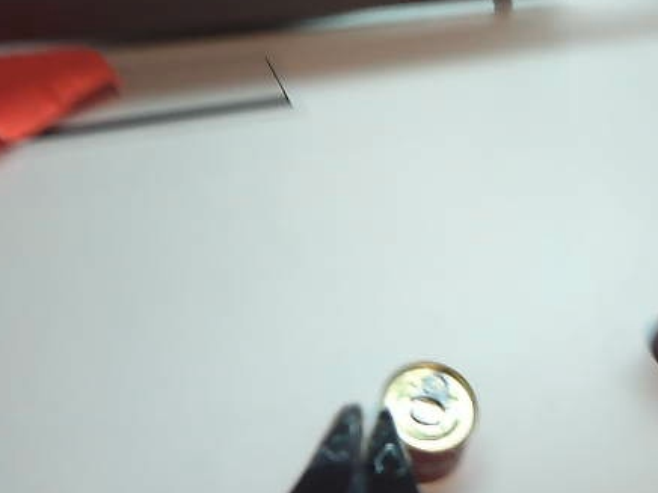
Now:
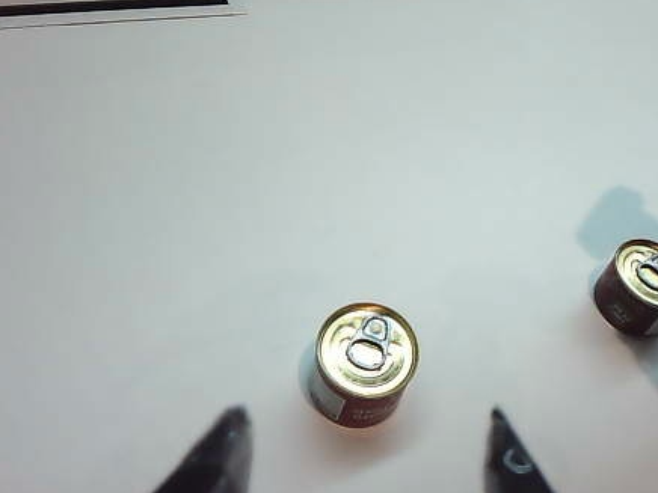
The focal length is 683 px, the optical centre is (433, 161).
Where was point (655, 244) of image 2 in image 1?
out of view
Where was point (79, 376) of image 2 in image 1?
[169, 440]
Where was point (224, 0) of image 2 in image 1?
[287, 101]
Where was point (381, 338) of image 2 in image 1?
[440, 395]
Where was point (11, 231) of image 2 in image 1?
[109, 314]
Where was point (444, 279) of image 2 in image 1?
[500, 338]
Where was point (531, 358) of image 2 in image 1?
[591, 410]
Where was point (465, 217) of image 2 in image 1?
[518, 279]
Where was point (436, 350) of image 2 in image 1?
[496, 405]
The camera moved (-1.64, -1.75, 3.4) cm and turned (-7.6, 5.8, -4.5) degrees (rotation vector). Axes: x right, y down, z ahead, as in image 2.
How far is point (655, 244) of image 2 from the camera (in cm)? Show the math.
In image 1: out of view, so can't triangulate
Depth by eye ~ 46.2 cm
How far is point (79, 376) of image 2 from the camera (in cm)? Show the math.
In image 1: (169, 440)
Lens distortion: small
Corrected for the turn = (169, 440) rotated by (7.6, -5.8, 4.5) degrees = (81, 325)
Shift in y = 325 - 376 = -51 px
Pixels from centre = 325 - 161 = 164 px
Depth = (focal length * move down - pixels from centre * move ahead) / shift = (683 * (-1.75) - 164 * 3.4) / (-51) = (-1195.25 - 557.6) / (-51) = -1752.85 / (-51) = 34.4 cm
